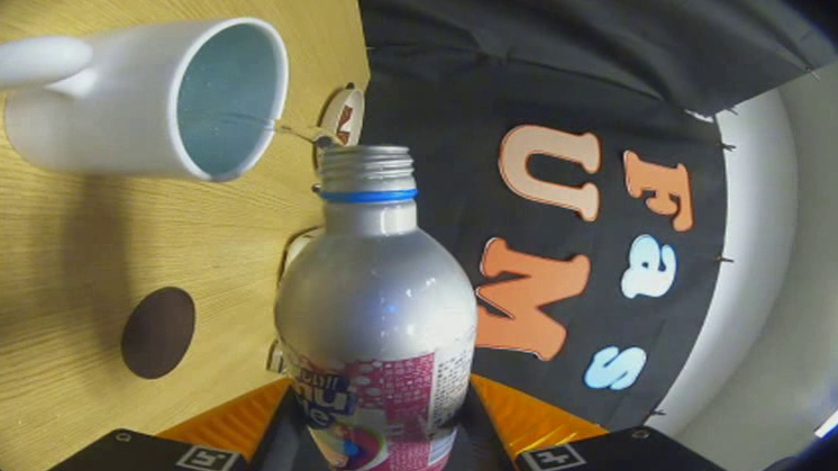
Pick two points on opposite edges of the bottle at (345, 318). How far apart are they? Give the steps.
True span ≈ 5.8 cm
Edges: (275, 318), (476, 318)
Span in the image = 476 - 275 = 201 px
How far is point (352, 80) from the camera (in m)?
0.731
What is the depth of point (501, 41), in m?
0.804
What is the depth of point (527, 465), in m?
0.065
